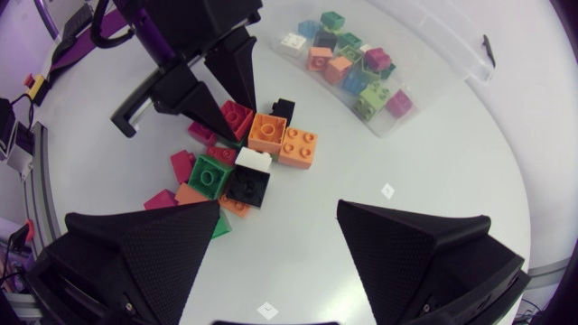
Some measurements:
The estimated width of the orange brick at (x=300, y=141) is 2.9 centimetres.
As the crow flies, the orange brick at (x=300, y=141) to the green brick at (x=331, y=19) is 13.4 centimetres.
